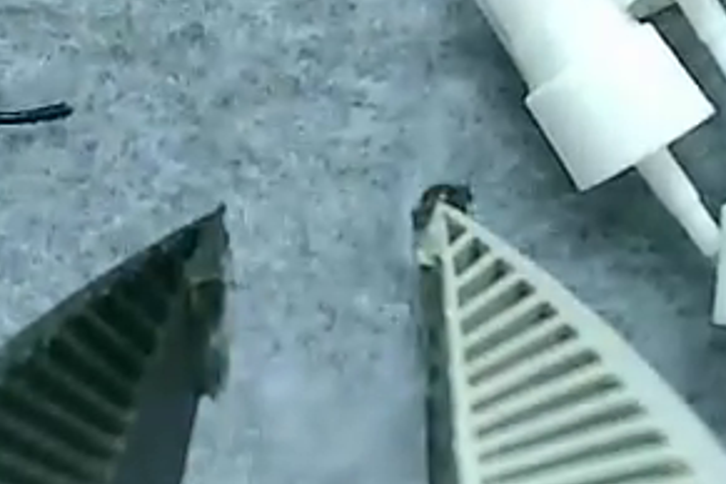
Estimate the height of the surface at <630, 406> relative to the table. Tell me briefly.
Relative to the table, the height of the surface at <630, 406> is 7.6 centimetres.

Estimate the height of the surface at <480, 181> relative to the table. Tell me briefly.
Measured up from the table, the surface at <480, 181> is at 0.0 centimetres.

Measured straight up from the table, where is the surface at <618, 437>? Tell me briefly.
Measured up from the table, the surface at <618, 437> is at 7.9 centimetres.

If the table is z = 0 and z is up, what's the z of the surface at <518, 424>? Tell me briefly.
The surface at <518, 424> is 7.6 centimetres above the table.

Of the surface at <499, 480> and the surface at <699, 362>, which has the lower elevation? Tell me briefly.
Of the surface at <499, 480> and the surface at <699, 362>, the surface at <699, 362> is lower.

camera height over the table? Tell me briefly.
The lens's height over the table is 17.9 centimetres.

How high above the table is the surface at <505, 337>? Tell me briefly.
Relative to the table, the height of the surface at <505, 337> is 6.5 centimetres.

